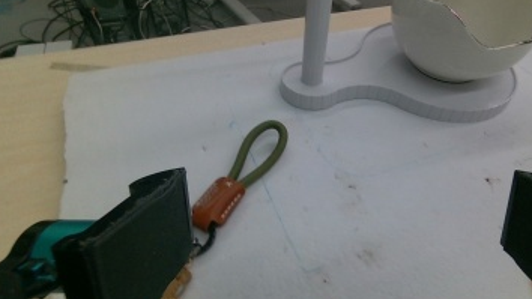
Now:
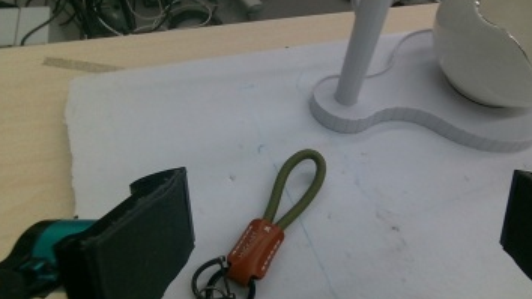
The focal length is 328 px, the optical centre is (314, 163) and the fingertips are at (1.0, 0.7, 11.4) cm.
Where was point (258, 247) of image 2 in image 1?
[220, 199]
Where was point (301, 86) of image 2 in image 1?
[273, 74]
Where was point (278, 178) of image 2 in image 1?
[243, 144]
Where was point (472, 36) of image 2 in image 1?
[419, 17]
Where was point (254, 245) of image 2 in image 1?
[217, 198]
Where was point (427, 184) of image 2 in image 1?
[386, 150]
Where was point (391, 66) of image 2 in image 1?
[356, 53]
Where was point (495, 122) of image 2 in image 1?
[455, 95]
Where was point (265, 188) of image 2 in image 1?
[232, 155]
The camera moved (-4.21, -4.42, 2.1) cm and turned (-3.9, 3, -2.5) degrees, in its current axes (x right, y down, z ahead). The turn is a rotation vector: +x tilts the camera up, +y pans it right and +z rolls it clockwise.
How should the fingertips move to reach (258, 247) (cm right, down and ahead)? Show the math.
Match in image 1: (220, 199)
Lens distortion: small
With the camera's turn undone = (220, 199) rotated by (3.9, -3, 2.5) degrees = (201, 172)
Shift in y = 172 − 247 = -75 px
Pixels from centre = 172 − 163 = 9 px
Depth = (focal length × move down − pixels from centre × move ahead) ÷ shift = (328 × (-4.42) − 9 × 2.1) ÷ (-75) = (-1449.76 − 18.9) ÷ (-75) = -1468.66 ÷ (-75) = 19.6 cm
Right of the camera = (x − centre x) × depth ÷ focal length = (258 − 314) × 19.6 ÷ 328 = -3.3 cm
Down from the camera = (y − centre y) × depth ÷ focal length = (247 − 163) × 19.6 ÷ 328 = 5.0 cm
Offset = (right, down, depth) − fingertips = (-3.3, 5.0, 19.6) − (1.0, 0.7, 11.4) = (-4.3, 4.3, 8.2) cm
If I closed now, would that point be between the fingertips? no
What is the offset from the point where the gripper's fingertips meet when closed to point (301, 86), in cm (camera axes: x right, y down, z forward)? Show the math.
Match in image 1: (273, 74)
Lens distortion: small
With the camera's turn undone = (273, 74) rotated by (3.9, -3, 2.5) degrees = (259, 47)
Shift in x = 259 − 301 = -42 px
Pixels from centre = 259 − 314 = -55 px
Depth = (focal length × move right − pixels from centre × move ahead) ÷ shift = (328 × (-4.21) − (-55) × 2.1) ÷ (-42) = (-1380.88 − (-115.5)) ÷ (-42) = -1265.38 ÷ (-42) = 30.1 cm
Right of the camera = (x − centre x) × depth ÷ focal length = (301 − 314) × 30.1 ÷ 328 = -1.2 cm
Down from the camera = (y − centre y) × depth ÷ focal length = (86 − 163) × 30.1 ÷ 328 = -7.1 cm
Offset = (right, down, depth) − fingertips = (-1.2, -7.1, 30.1) − (1.0, 0.7, 11.4) = (-2.2, -7.8, 18.7) cm
If I closed now, would that point be between the fingertips? no
